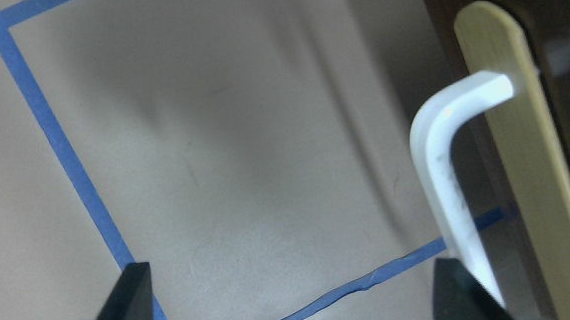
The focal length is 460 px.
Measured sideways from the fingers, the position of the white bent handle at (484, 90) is 5.4 centimetres to the right.
